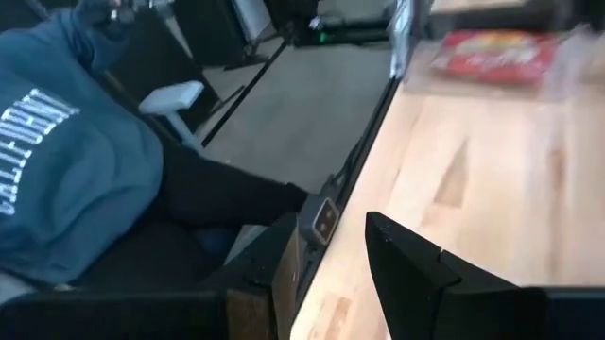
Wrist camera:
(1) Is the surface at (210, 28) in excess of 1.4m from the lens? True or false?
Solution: true
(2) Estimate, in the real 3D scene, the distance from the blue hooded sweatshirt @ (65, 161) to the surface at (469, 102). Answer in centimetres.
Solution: roughly 72.1cm
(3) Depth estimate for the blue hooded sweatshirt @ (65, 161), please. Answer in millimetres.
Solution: roughly 583mm
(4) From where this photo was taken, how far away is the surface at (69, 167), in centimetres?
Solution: roughly 59.2cm
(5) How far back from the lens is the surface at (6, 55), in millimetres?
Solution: roughly 521mm
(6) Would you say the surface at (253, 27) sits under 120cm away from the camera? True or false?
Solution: false
